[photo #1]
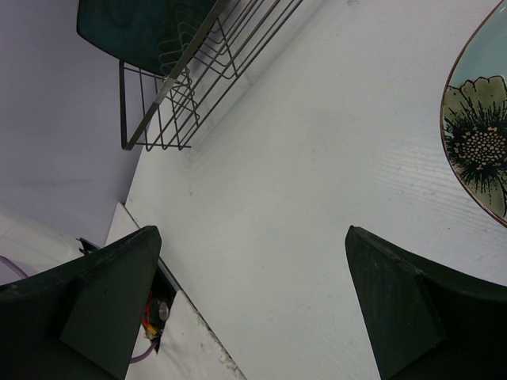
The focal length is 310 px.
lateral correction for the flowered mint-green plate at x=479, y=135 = Right
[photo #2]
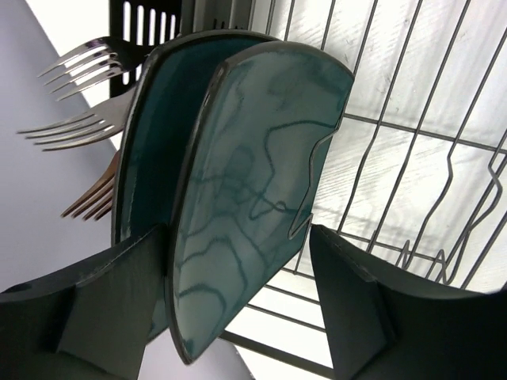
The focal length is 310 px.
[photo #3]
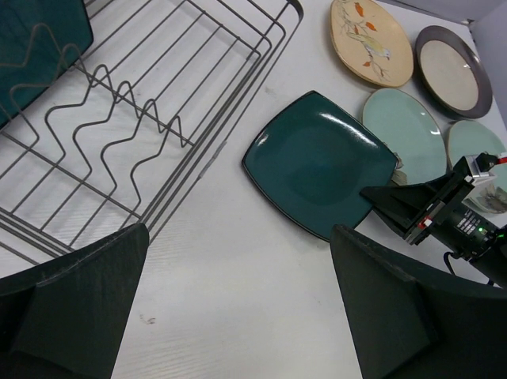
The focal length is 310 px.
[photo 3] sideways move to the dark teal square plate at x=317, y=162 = 3.8in to the right
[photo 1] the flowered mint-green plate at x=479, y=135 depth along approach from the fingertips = 3.4in
